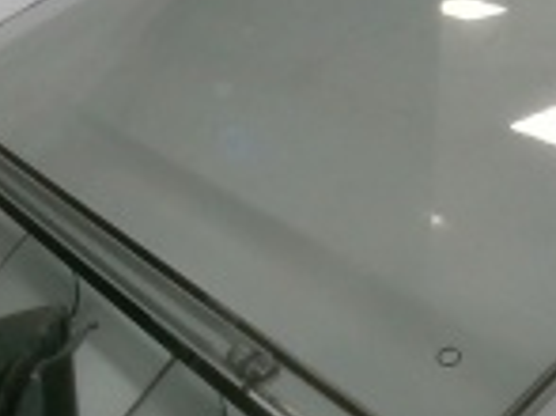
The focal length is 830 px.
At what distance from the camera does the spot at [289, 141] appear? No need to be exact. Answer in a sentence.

Seen from the camera, the spot at [289, 141] lies at a depth of 0.20 metres.

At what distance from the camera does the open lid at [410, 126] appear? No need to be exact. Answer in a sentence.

Seen from the camera, the open lid at [410, 126] lies at a depth of 0.18 metres.

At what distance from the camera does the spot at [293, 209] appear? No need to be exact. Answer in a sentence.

Seen from the camera, the spot at [293, 209] lies at a depth of 0.18 metres.

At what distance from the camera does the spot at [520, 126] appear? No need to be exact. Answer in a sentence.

Seen from the camera, the spot at [520, 126] lies at a depth of 0.17 metres.

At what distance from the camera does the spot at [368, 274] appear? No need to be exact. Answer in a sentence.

Seen from the camera, the spot at [368, 274] lies at a depth of 0.16 metres.

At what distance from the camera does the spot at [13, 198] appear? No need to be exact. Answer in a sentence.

Seen from the camera, the spot at [13, 198] lies at a depth of 0.16 metres.

